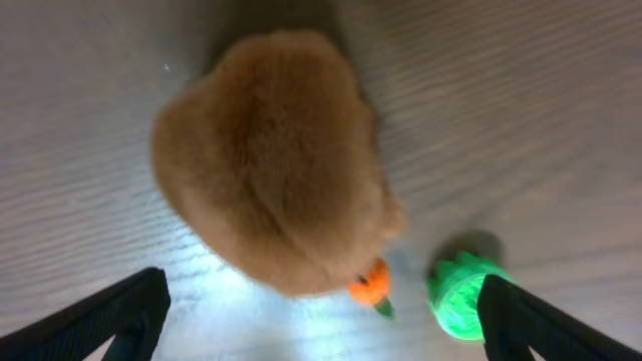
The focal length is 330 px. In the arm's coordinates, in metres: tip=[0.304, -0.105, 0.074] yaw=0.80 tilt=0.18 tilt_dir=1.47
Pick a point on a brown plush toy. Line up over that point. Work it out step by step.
Brown plush toy: at (271, 179)
Going straight down, the gripper lands at: (311, 267)
Error right in the picture ≈ -0.012 m
Error up in the picture ≈ 0.030 m
Picture right, in the arm's axes = (cos(yaw), sin(yaw)) = (cos(0.80), sin(0.80)) = (0.697, 0.717)
Picture up, in the arm's axes = (-sin(yaw), cos(yaw)) = (-0.717, 0.697)
Move = error right × picture right + error up × picture up = -0.012 × (0.697, 0.717) + 0.030 × (-0.717, 0.697) = (-0.030, 0.012) m
Target = tip + move = (0.304, -0.105) + (-0.030, 0.012) = (0.274, -0.093) m
Distance to move = √((-0.030)² + 0.012²) = 0.032 m
Lined up before the move (within 0.02 m)? 0.032 ≥ 0.02, so no
